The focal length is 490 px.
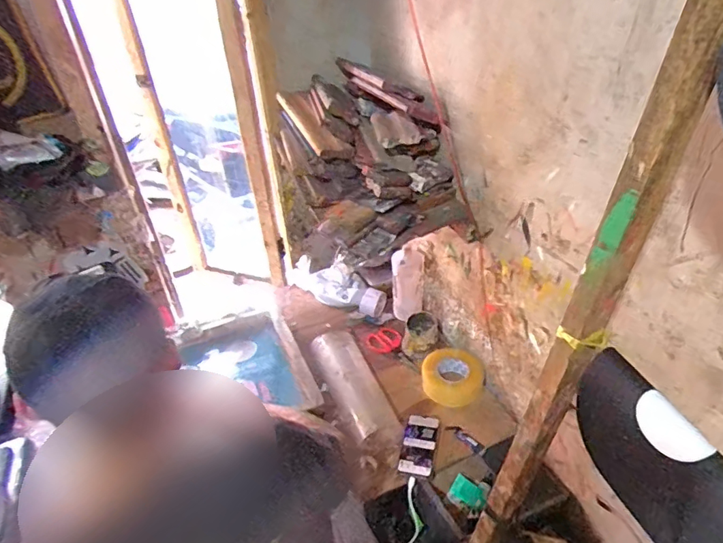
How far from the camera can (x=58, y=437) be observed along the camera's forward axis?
117.9 centimetres

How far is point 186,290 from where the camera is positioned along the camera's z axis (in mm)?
2082

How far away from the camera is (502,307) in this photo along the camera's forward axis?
1049 mm

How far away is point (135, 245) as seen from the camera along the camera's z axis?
129.7cm

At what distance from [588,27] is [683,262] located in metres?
0.329

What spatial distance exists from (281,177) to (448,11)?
67.0 centimetres

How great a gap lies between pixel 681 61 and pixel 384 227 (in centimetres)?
66.5

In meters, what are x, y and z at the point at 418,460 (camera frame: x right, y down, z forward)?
(0.121, 0.404, 1.047)

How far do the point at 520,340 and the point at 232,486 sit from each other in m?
0.790

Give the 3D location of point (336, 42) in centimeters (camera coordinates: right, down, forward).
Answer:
(-6.5, -59.0, 126.2)

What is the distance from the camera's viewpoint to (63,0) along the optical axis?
1.122 metres

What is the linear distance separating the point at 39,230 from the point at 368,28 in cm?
94.4

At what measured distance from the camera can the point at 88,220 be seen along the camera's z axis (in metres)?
1.244

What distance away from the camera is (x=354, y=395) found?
1119 millimetres

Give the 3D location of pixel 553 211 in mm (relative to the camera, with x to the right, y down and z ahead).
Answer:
(320, -100, 813)

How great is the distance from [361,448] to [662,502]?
2.220ft

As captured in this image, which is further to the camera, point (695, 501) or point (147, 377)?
point (147, 377)

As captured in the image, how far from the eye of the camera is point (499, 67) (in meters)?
0.833

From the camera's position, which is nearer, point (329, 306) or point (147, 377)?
point (147, 377)

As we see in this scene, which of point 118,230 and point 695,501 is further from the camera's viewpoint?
point 118,230

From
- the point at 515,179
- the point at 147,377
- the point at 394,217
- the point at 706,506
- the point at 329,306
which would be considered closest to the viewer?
the point at 706,506

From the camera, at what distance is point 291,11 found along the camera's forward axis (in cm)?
117.7

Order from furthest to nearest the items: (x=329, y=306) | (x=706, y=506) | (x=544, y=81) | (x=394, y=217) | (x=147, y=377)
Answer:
(x=329, y=306) > (x=147, y=377) > (x=394, y=217) > (x=544, y=81) > (x=706, y=506)
